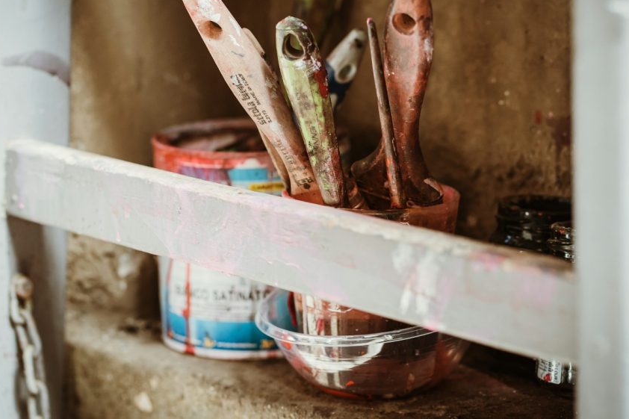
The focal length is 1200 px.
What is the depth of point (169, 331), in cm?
91.0
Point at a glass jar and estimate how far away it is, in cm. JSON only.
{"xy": [568, 255], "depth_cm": 76.8}
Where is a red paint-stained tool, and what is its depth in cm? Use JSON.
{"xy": [404, 92], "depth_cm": 72.5}
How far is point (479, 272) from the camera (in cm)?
60.6
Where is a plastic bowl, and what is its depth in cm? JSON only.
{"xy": [361, 355], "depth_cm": 76.5}
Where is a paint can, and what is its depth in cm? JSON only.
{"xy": [199, 288], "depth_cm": 88.2}
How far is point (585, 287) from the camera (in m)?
0.57
